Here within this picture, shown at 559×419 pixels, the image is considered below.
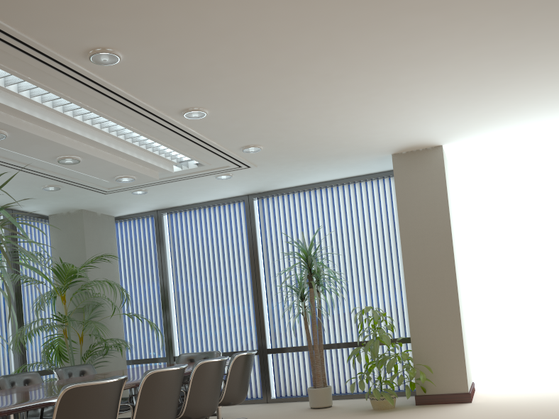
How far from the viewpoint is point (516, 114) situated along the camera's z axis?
21.8 ft

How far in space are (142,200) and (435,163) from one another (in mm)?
4079

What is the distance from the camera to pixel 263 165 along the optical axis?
25.3 ft

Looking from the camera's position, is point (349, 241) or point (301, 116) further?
point (349, 241)

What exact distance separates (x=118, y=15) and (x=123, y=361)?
6627 millimetres

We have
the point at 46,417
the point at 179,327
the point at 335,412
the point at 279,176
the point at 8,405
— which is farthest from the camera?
the point at 179,327

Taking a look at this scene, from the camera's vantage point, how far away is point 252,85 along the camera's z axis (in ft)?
17.1

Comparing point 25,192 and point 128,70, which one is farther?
point 25,192

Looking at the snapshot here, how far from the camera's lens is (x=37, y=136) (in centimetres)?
535

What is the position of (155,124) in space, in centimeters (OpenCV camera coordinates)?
(-113, -76, 586)

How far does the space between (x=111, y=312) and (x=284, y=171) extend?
354cm

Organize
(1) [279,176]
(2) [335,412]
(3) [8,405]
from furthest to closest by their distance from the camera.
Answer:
(1) [279,176], (2) [335,412], (3) [8,405]

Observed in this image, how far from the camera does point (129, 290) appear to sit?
9795 mm

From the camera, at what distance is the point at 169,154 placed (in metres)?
6.98

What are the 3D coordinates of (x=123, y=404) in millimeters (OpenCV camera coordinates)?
(-1200, 1486, 4643)

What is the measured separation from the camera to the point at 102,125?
19.3ft

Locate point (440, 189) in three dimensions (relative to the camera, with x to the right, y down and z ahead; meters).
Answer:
(1.90, -0.23, 7.49)

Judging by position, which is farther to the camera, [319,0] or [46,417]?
[46,417]

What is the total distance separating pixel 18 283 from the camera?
8.55m

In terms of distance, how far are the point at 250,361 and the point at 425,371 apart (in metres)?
2.19

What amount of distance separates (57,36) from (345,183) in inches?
208

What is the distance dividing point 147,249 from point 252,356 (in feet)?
12.8

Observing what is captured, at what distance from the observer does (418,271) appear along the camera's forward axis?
7.43 m
